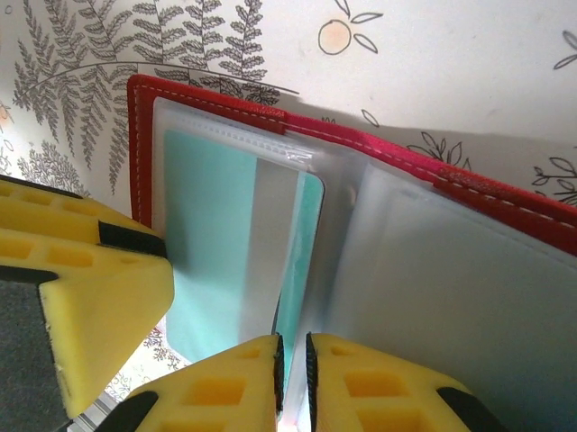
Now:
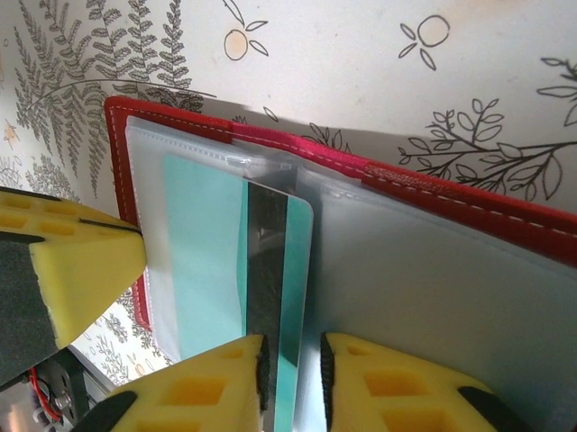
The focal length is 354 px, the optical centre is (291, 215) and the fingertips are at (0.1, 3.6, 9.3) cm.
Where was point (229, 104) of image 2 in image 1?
[315, 103]
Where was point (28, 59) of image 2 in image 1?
[38, 32]
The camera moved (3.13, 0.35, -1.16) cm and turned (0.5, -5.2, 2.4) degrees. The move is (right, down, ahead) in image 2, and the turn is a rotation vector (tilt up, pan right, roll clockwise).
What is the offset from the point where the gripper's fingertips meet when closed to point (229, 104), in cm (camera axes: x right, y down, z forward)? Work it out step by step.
In image 1: (315, 103)
Lens distortion: small
Without the rotation = (315, 103) rotated by (-0.5, 5.2, -2.4) degrees = (343, 104)
Shift in x = 343 - 229 = 114 px
Pixels from centre = 343 - 291 = 52 px
Depth = (focal length * move right - pixels from centre * move ahead) / shift = (354 * 3.13 - 52 * (-1.16)) / 114 = (1108.02 - (-60.32)) / 114 = 1168.34 / 114 = 10.2 cm
Right of the camera = (x - centre x) * depth / focal length = (229 - 291) * 10.2 / 354 = -1.8 cm
Down from the camera = (y - centre y) * depth / focal length = (104 - 215) * 10.2 / 354 = -3.2 cm
From the fingertips = (right, down, depth) - fingertips = (-1.8, -3.2, 10.2) - (0.1, 3.6, 9.3) = (-1.9, -6.8, 0.9) cm
Between the fingers? no
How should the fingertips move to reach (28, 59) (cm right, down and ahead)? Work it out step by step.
In image 1: (38, 32)
Lens distortion: small
Without the rotation = (38, 32) rotated by (-0.5, 5.2, -2.4) degrees = (78, 56)
Shift in x = 78 - 28 = 50 px
Pixels from centre = 78 - 291 = -213 px
Depth = (focal length * move right - pixels from centre * move ahead) / shift = (354 * 3.13 - (-213) * (-1.16)) / 50 = (1108.02 - 247.08) / 50 = 860.94 / 50 = 17.2 cm
Right of the camera ~ -13.0 cm
Down from the camera ~ -7.8 cm
From the fingertips = (right, down, depth) - fingertips = (-13.0, -7.8, 17.2) - (0.1, 3.6, 9.3) = (-13.1, -11.4, 7.9) cm
Between the fingers? no
